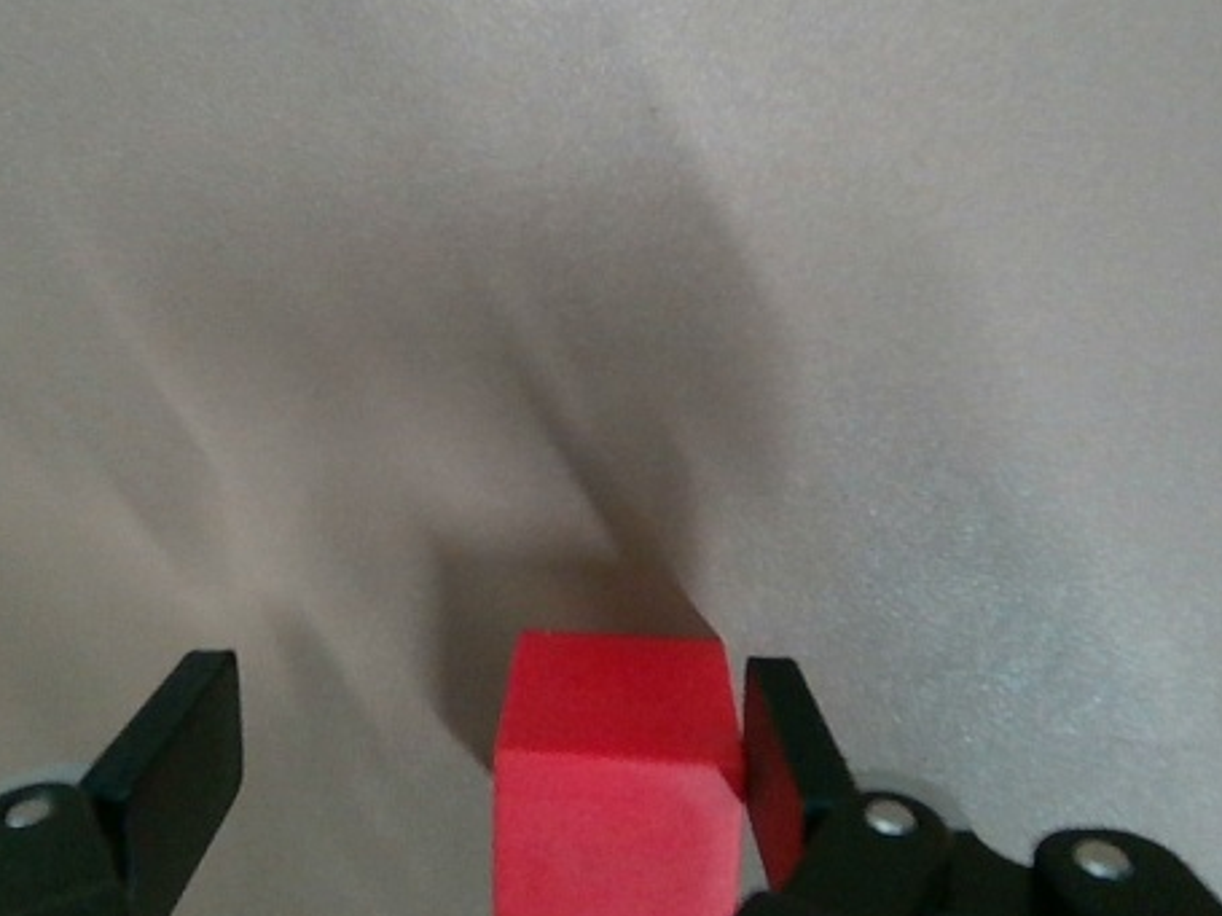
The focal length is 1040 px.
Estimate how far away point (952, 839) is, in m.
0.108
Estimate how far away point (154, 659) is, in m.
0.182
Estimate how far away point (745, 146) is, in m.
0.157
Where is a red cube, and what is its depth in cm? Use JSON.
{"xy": [616, 750], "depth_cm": 13.4}
